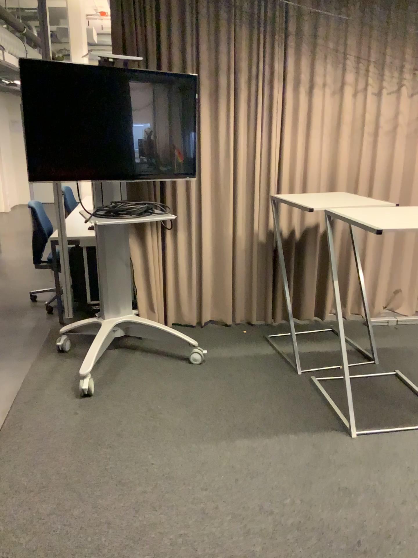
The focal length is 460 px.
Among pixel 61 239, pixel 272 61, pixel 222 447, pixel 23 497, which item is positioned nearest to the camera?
pixel 23 497

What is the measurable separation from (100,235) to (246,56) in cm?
161

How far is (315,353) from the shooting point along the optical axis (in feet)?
10.8

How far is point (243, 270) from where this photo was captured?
373 cm

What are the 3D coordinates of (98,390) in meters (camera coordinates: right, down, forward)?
(-0.67, 0.71, 2.82)

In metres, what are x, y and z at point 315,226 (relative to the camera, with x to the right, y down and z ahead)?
(0.84, -0.36, 3.63)

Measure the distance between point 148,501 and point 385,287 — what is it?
8.83ft

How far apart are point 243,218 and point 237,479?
2035mm

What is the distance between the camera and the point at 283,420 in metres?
2.54

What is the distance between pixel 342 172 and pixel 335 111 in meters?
0.45

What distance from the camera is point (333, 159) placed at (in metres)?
3.51

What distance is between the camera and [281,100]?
3320mm

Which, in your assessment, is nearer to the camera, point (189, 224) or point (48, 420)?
point (48, 420)

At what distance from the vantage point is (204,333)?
11.9ft

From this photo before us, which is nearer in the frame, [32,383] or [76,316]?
[32,383]

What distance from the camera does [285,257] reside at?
3656 mm

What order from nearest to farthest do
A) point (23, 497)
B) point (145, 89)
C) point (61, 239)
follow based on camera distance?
point (23, 497)
point (145, 89)
point (61, 239)

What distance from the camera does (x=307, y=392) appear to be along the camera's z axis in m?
2.82

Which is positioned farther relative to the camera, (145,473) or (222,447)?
(222,447)

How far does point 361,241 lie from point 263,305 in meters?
0.94

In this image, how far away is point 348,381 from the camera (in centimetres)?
254

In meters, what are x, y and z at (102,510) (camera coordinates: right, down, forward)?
(-0.44, 0.98, 1.92)

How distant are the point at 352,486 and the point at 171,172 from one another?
6.87ft
